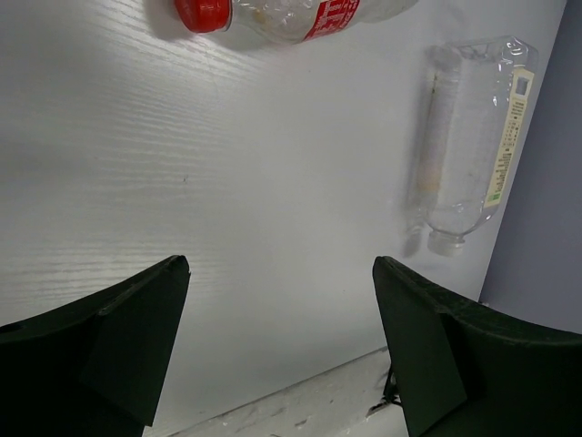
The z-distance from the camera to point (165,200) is 8.3 inches.
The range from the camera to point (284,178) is 10.7 inches.
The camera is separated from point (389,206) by 15.3 inches.
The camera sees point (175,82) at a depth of 7.8 inches.
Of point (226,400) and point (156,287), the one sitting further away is point (226,400).
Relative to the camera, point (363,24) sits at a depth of 11.3 inches.
